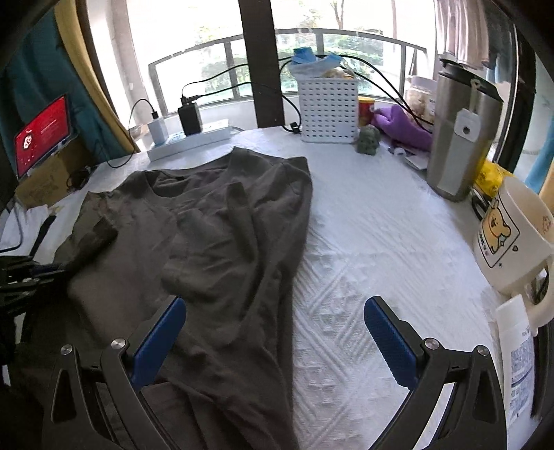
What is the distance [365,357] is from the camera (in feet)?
0.396

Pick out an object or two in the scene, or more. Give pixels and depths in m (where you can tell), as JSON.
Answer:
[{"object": "bear mug", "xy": [512, 235]}, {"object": "red-screen tablet", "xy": [43, 135]}, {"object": "white perforated basket", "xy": [329, 111], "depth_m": 0.287}, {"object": "white bottle", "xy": [516, 357]}, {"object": "shirt", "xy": [215, 235], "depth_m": 0.203}, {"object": "bare cover", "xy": [381, 242], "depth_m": 0.182}]

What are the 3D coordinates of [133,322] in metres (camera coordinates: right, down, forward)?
(-0.125, 0.076, 0.148)

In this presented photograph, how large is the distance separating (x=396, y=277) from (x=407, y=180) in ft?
0.513

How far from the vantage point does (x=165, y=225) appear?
0.754ft

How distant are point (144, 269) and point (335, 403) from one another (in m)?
0.205

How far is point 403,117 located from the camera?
0.248 m

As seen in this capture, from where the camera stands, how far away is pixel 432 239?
0.172 meters

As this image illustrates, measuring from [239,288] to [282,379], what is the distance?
0.080 meters

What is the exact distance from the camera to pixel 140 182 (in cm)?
29.5

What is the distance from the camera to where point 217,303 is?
0.519 feet

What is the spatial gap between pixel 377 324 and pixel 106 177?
590mm

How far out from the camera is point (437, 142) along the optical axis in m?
0.179

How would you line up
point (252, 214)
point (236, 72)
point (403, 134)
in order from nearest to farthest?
point (252, 214), point (403, 134), point (236, 72)

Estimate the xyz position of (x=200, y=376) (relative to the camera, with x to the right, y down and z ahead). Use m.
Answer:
(-0.048, 0.092, 0.112)

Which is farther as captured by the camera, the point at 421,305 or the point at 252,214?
the point at 252,214

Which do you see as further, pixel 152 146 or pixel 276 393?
pixel 152 146

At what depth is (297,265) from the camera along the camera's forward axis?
6.65 inches
